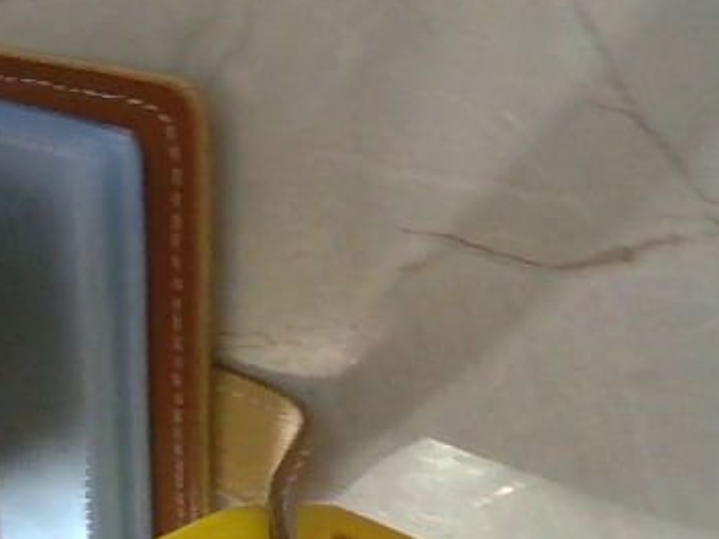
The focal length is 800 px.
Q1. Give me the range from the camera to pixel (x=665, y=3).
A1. Approximately 7.8cm.

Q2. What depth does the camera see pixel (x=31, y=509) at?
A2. Approximately 11.0cm.

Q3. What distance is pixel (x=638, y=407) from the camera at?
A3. Approximately 9.4cm.

